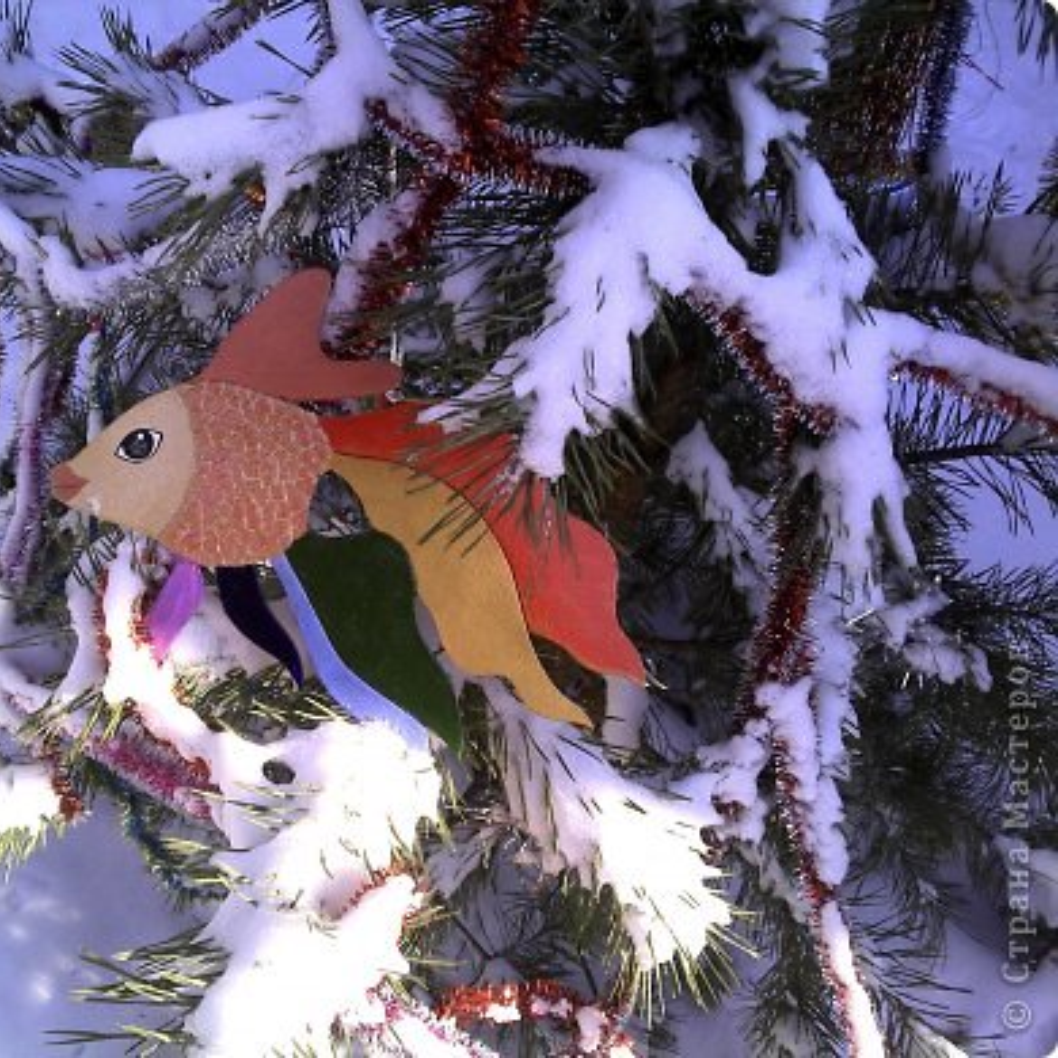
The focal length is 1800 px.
How far off is the orange fish fin at pixel (519, 530) from whoever took this picture? Answer: 0.988 metres.
Checking: how far is the spot at pixel (744, 50) from my camera right now? Answer: 0.951 metres.
Camera distance of the paper fish ornament? Answer: 0.997 metres.
How far is the spot at pixel (660, 869) from me, looking through this camera? Answer: 1.037 metres.
